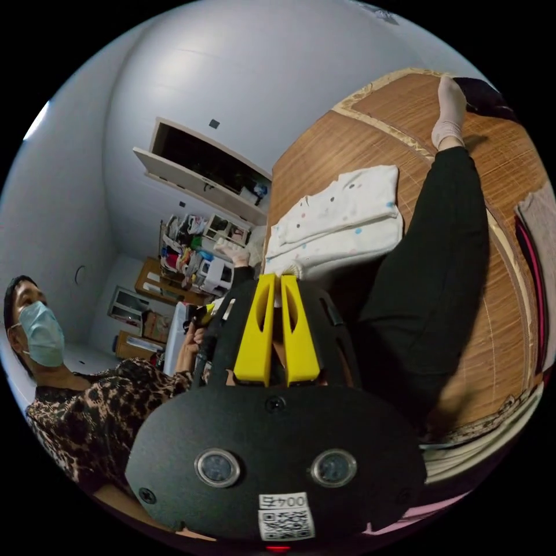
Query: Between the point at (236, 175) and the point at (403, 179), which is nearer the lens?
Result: the point at (403, 179)
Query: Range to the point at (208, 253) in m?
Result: 3.03 meters
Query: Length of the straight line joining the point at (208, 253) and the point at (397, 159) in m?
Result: 3.24 meters
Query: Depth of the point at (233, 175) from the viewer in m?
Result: 3.62 meters
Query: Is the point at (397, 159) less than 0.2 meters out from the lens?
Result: no
